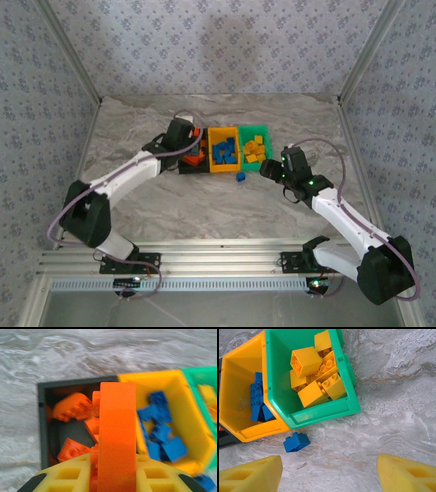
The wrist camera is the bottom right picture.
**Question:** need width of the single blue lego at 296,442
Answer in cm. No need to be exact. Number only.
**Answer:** 4

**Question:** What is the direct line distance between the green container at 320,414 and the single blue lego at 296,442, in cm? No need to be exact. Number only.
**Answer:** 6

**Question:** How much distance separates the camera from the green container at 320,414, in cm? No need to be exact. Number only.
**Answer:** 20

